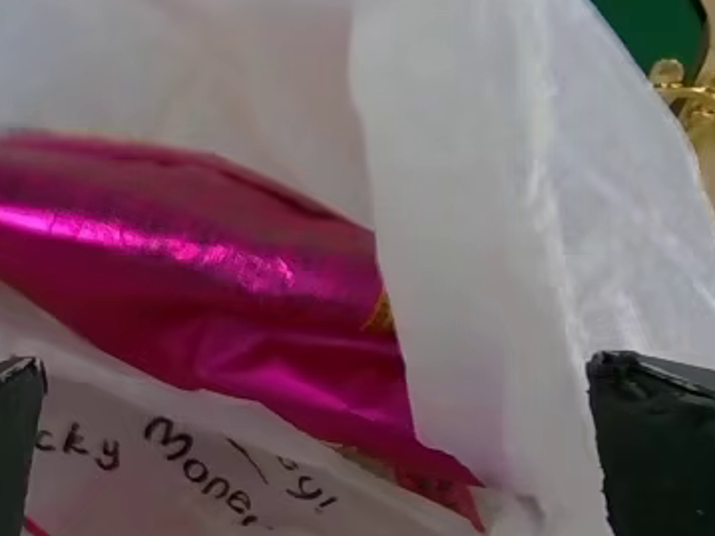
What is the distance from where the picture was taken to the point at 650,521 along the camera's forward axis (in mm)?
90

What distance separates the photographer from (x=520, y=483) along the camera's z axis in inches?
4.33

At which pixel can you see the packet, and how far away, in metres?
(150, 250), 0.114 metres

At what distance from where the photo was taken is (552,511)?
108 mm

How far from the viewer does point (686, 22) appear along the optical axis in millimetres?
313

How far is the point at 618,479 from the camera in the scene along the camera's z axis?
9.6 cm

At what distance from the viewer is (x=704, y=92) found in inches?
12.64

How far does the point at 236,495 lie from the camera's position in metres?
0.150

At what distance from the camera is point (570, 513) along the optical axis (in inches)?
4.16
